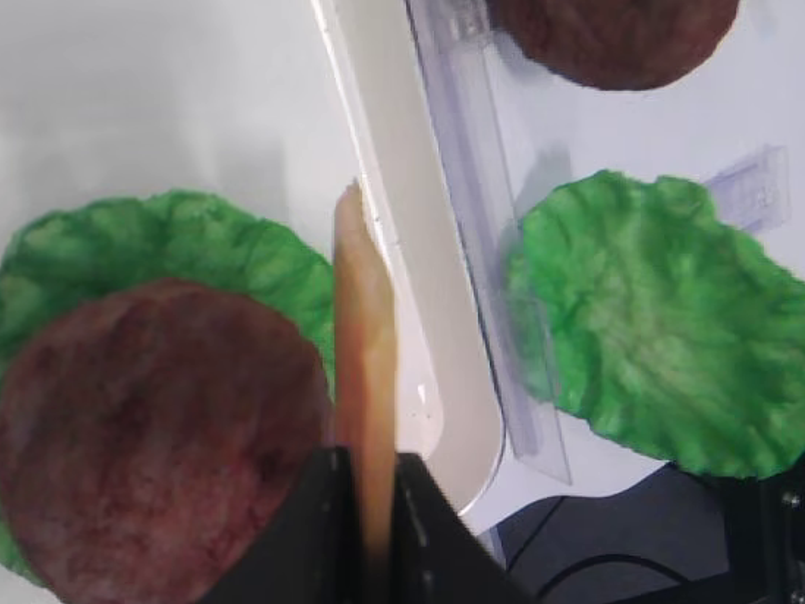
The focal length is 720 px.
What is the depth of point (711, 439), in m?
0.252
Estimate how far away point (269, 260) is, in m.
0.205
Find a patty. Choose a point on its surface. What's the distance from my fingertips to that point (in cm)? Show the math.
Where the fingertips would meet: pixel (366, 481), depth: about 12.1 cm
Patty: pixel (162, 414), depth: about 17.2 cm
Forward = object depth - fingertip depth = 17.2 - 12.1 = 5.1 cm
Right of the fingertips: about -4.9 cm
Down from the fingertips: about -0.4 cm
Straight-line distance = sqrt(forward^2 + right^2 + down^2) = sqrt(5.1^2 + (-4.9)^2 + (-0.4)^2) = 7.1 cm
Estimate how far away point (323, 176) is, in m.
0.229
